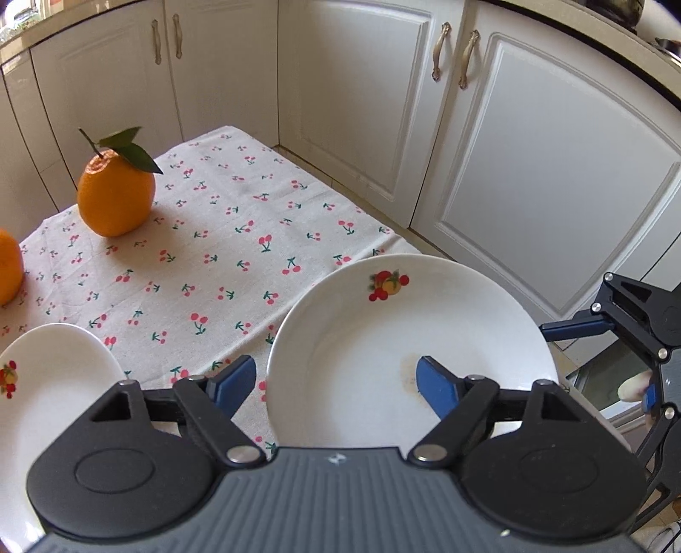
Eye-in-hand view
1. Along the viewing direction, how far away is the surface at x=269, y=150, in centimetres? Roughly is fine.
Maybe 35 centimetres.
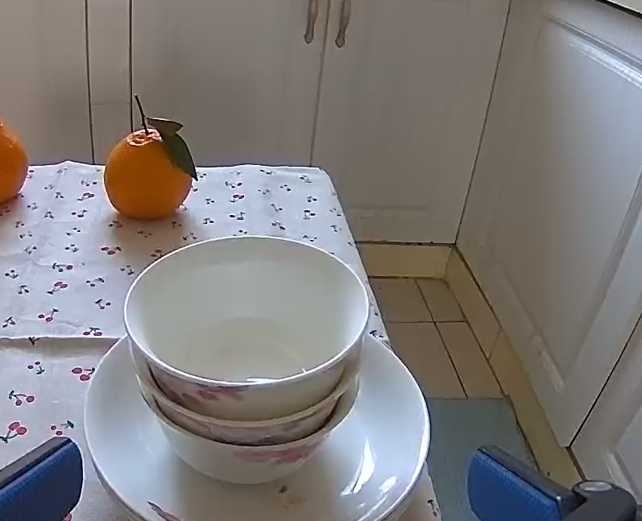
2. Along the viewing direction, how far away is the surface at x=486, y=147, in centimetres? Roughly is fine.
Maybe 128 centimetres.
